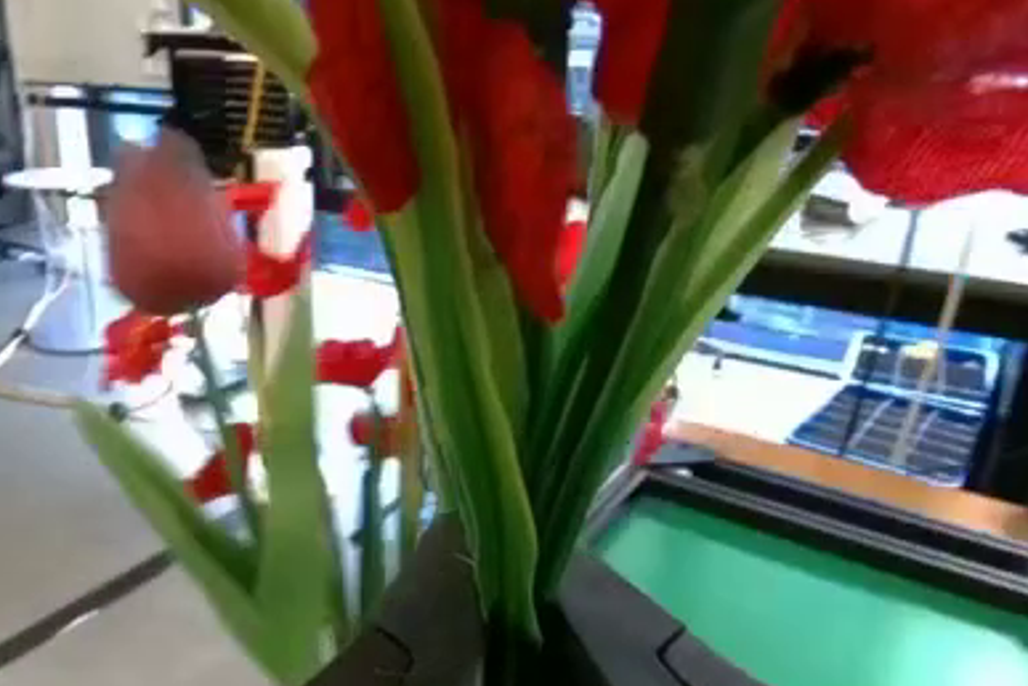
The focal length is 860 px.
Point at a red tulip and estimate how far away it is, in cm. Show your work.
Position in the image: (179, 261)
Opposite edges: (131, 148), (194, 306)
Apparent size = sqrt((194 - 131)**2 + (306 - 148)**2) = 170 px
Real size ~ 4.0 cm
Depth = focal length * real size / apparent size = 860 * 4.0 / 170 = 20.2 cm
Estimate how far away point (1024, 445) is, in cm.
86.5
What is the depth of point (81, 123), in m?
3.66
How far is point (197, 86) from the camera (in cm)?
232.9
